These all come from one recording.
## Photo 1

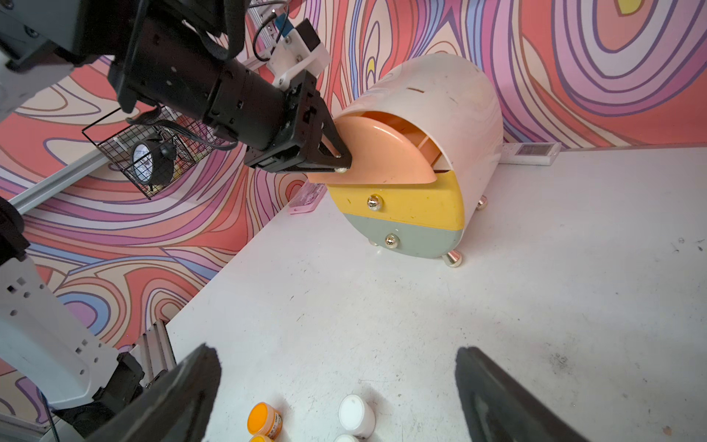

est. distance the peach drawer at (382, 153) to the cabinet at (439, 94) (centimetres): 9.4
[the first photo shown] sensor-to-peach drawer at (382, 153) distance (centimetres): 28.0
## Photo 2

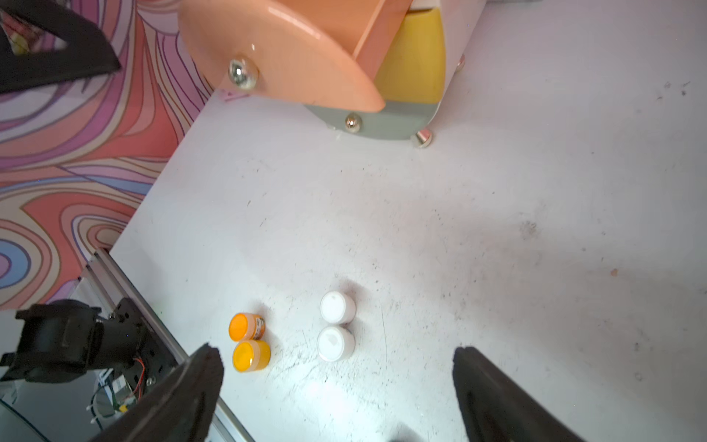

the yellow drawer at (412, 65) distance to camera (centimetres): 22.1
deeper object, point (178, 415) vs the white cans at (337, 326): white cans at (337, 326)
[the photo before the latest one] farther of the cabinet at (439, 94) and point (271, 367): point (271, 367)
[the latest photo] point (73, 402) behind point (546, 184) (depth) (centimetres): 16.4
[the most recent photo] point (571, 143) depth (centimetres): 27.7
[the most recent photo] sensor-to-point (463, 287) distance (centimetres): 26.8
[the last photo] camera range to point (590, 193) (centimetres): 25.4
